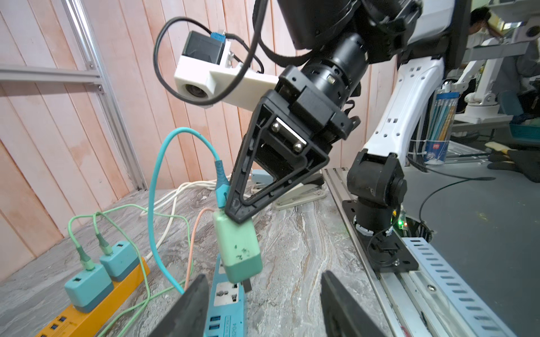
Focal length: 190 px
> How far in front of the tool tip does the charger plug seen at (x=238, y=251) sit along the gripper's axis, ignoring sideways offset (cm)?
3.5 cm.
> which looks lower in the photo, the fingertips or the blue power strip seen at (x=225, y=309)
The blue power strip seen at (x=225, y=309).
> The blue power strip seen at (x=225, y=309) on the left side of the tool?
Yes.
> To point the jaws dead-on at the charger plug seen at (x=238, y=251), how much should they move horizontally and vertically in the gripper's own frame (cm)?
Left 1.9 cm; down 2.1 cm.
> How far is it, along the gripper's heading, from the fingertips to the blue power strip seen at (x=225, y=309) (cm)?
8.3 cm.
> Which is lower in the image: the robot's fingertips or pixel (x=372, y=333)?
Pixel (x=372, y=333).
